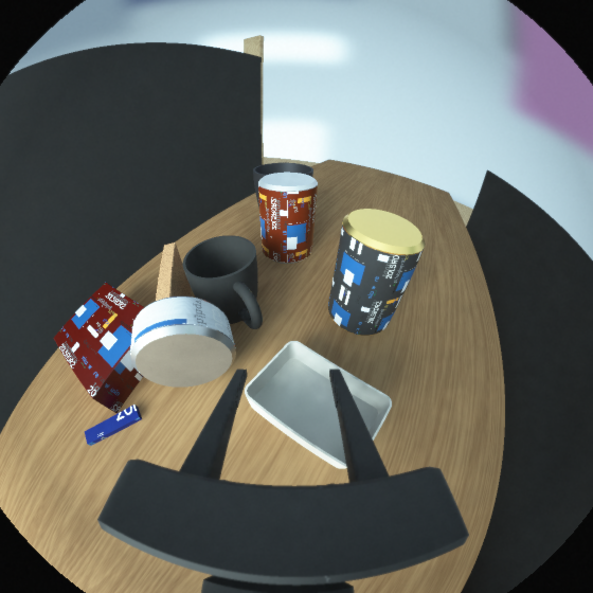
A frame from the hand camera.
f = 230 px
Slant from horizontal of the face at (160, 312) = 1°
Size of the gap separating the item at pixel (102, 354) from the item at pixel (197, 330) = 0.4 inches
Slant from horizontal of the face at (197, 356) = 90°
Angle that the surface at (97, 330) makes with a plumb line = 90°
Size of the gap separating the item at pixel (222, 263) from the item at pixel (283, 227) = 2.1 inches
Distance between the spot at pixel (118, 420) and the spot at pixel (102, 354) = 2.5 inches
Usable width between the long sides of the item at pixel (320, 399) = 2.4 inches
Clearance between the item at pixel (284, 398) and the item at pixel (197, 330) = 0.9 inches
